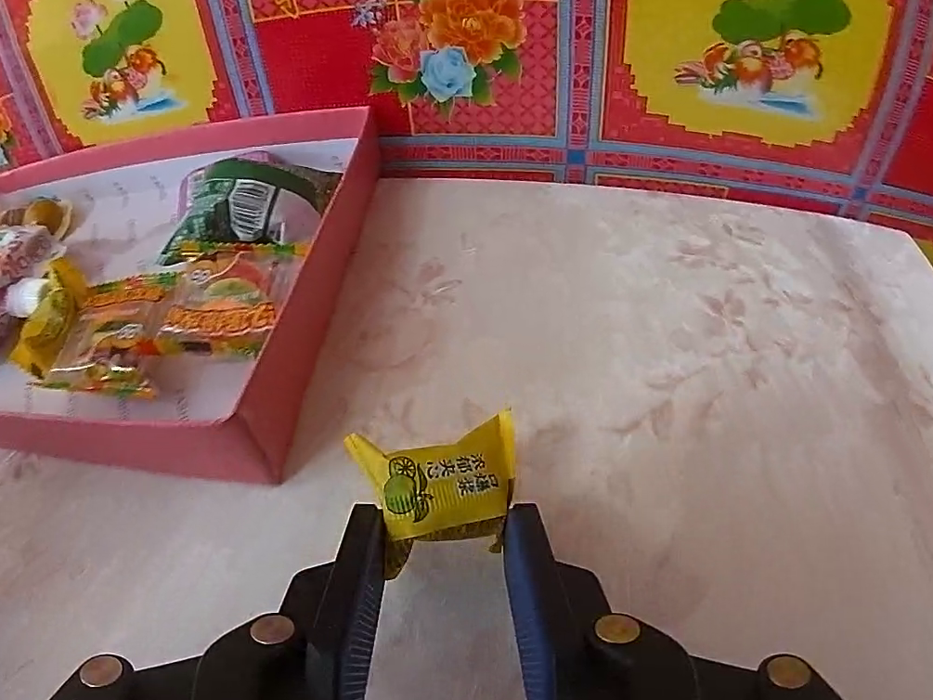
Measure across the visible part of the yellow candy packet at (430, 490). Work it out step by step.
Actual size ≈ 2.9 cm
Edge pixels: (378, 504), (514, 468)
Size in pixels = √((514 − 378)² + (504 − 468)²) = 141 px
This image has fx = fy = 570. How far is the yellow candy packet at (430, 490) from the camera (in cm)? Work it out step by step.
Depth = focal length × actual size ÷ size in pixels = 570 × 2.9 ÷ 141 = 11.7 cm
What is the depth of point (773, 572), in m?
0.120
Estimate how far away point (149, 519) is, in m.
0.146
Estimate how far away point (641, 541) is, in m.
0.133
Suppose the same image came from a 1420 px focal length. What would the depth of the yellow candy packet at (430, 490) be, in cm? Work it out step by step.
Depth = focal length × actual size ÷ size in pixels = 1420 × 2.9 ÷ 141 = 29.2 cm
